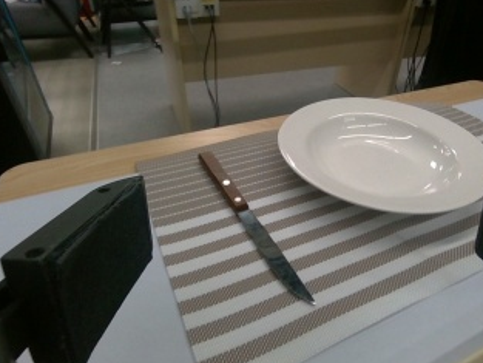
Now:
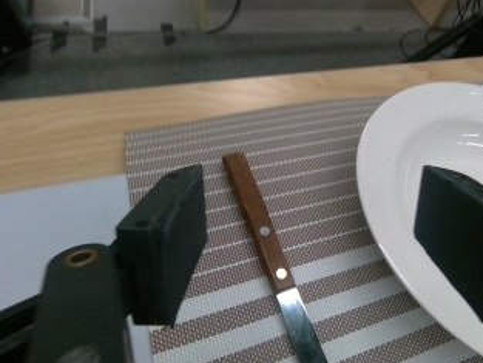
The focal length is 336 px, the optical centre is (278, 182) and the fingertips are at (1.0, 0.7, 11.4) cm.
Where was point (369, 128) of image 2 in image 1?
[285, 126]
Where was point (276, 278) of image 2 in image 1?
[236, 203]
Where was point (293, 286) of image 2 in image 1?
[248, 207]
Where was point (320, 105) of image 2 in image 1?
[265, 133]
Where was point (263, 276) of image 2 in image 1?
[228, 207]
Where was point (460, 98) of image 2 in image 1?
[344, 105]
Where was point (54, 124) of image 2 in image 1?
[89, 164]
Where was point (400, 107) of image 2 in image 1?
[304, 115]
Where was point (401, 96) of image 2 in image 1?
[304, 109]
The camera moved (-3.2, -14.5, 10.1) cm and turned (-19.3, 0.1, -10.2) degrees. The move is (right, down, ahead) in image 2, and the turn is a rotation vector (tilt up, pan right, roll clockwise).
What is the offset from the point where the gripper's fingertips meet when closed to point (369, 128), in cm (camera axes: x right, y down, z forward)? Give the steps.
Match in image 1: (285, 126)
Lens distortion: small
With the camera's turn undone = (285, 126) rotated by (19.3, -0.1, 10.2) degrees = (307, 1)
Shift in y = 1 - 128 = -127 px
Pixels from centre = 1 - 182 = -181 px
Depth = (focal length * move down - pixels from centre * move ahead) / shift = (336 * (-14.5) - (-181) * 10.1) / (-127) = (-4872 - (-1828.1)) / (-127) = -3043.9 / (-127) = 24.0 cm
Right of the camera = (x - centre x) * depth / focal length = (369 - 278) * 24.0 / 336 = 6.5 cm
Down from the camera = (y - centre y) * depth / focal length = (128 - 182) * 24.0 / 336 = -3.9 cm
From the fingertips = (right, down, depth) - fingertips = (6.5, -3.9, 24.0) - (1.0, 0.7, 11.4) = (5.5, -4.6, 12.6) cm
Would closing now pinch that exact spot? no
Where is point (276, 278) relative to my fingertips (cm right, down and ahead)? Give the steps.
Match in image 1: (236, 203)
Lens distortion: small
With the camera's turn undone = (236, 203) rotated by (19.3, -0.1, 10.2) degrees = (241, 80)
Shift in y = 80 - 278 = -198 px
Pixels from centre = 80 - 182 = -102 px
Depth = (focal length * move down - pixels from centre * move ahead) / shift = (336 * (-14.5) - (-102) * 10.1) / (-198) = (-4872 - (-1030.2)) / (-198) = -3841.8 / (-198) = 19.4 cm
Right of the camera = (x - centre x) * depth / focal length = (276 - 278) * 19.4 / 336 = -0.1 cm
Down from the camera = (y - centre y) * depth / focal length = (278 - 182) * 19.4 / 336 = 5.5 cm
From the fingertips = (right, down, depth) - fingertips = (-0.1, 5.5, 19.4) - (1.0, 0.7, 11.4) = (-1.1, 4.8, 8.0) cm
Would closing now pinch that exact spot? no
